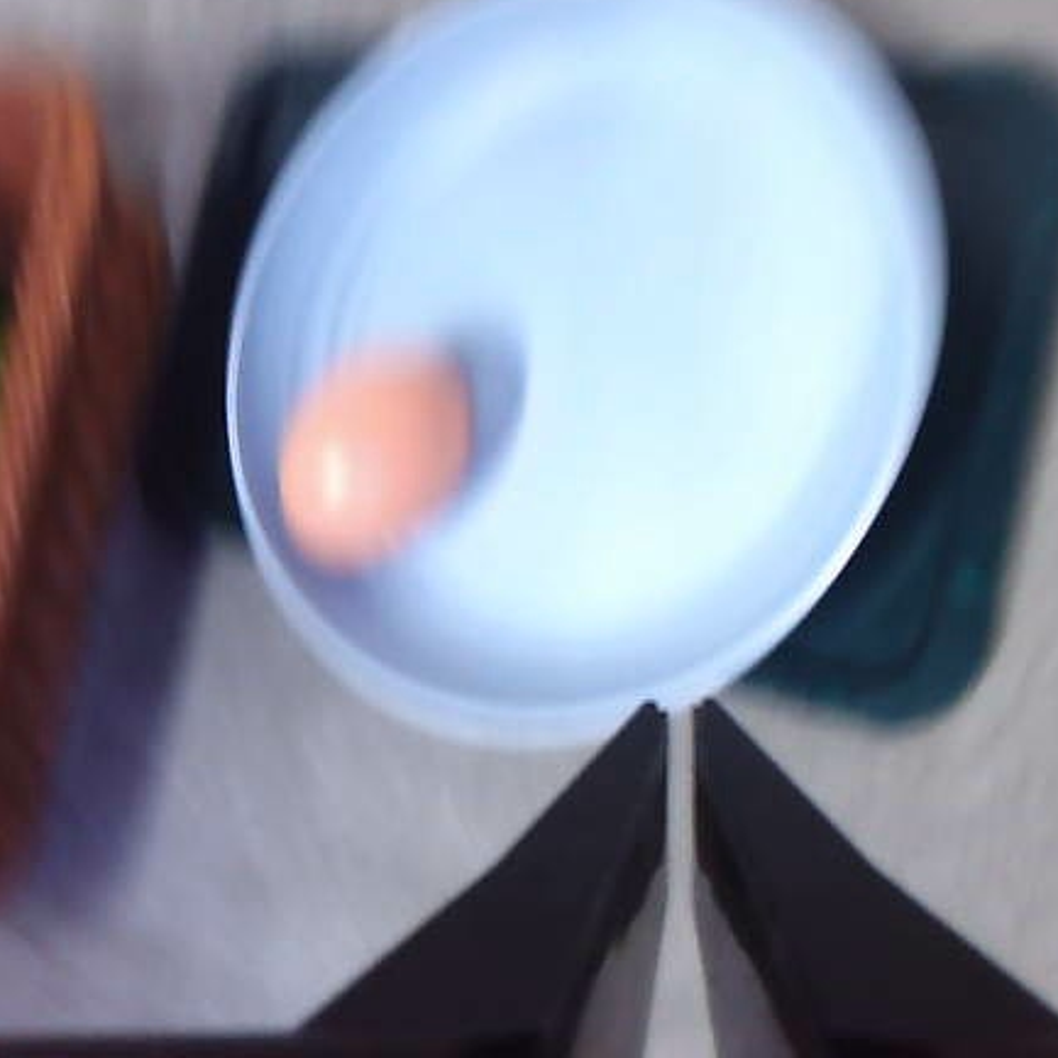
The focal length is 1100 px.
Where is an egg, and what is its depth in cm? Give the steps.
Location: (375, 453)
Edges: (375, 355), (375, 560)
Size in the image = 560 - 355 = 205 px
Physical size ~ 5.4 cm
Depth = focal length * physical size / size in the image = 1100 * 5.4 / 205 = 29.0 cm
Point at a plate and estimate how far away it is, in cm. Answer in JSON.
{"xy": [631, 179], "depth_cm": 29.1}
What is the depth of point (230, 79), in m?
0.367
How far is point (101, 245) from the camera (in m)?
0.326
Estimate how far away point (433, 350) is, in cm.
31.2
